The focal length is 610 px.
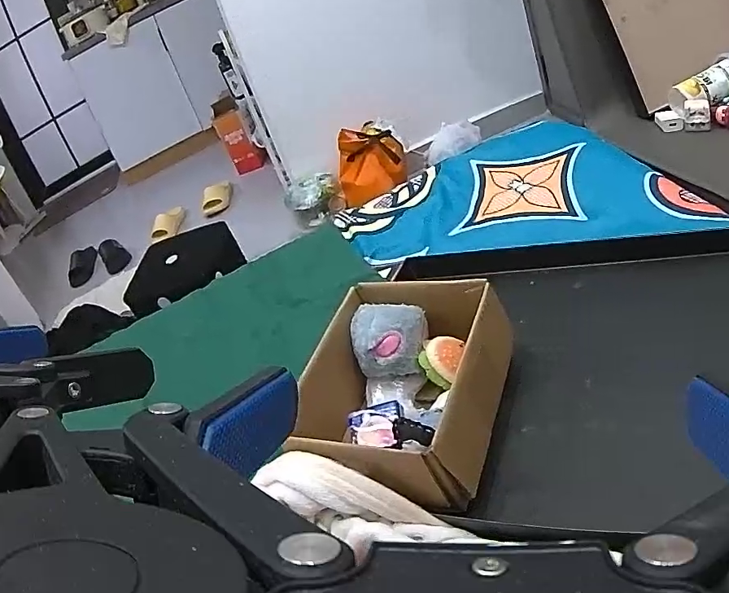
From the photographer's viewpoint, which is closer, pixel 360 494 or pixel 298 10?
pixel 360 494

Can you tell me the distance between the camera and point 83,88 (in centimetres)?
259.2

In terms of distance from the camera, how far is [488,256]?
701mm

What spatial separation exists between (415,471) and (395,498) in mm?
31

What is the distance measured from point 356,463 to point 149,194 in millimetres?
2476

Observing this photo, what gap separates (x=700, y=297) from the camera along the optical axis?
545 mm

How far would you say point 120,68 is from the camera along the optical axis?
2576 mm

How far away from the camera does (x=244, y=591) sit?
2.13 inches

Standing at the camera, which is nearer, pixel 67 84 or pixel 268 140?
pixel 268 140

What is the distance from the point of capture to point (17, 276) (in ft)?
8.520

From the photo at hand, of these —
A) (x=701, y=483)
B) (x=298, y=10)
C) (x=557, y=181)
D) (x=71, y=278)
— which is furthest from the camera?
(x=71, y=278)

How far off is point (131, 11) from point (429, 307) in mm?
2699

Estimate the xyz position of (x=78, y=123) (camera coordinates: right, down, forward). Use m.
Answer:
(-1.655, -0.901, 3.067)

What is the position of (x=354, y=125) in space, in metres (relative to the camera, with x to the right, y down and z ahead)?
(-0.040, -0.524, 1.839)

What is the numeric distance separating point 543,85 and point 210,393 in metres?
1.647

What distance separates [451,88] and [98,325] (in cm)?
127.8

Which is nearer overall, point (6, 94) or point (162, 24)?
point (162, 24)

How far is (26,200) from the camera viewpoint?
3135 millimetres

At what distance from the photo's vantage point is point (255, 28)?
1.620 metres

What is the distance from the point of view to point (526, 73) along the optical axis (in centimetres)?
188.4

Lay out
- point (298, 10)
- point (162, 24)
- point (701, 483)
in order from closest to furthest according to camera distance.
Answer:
point (701, 483) → point (298, 10) → point (162, 24)

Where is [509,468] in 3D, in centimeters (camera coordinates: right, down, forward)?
(12.2, 15.3, 50.8)

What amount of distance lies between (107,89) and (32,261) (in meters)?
0.897
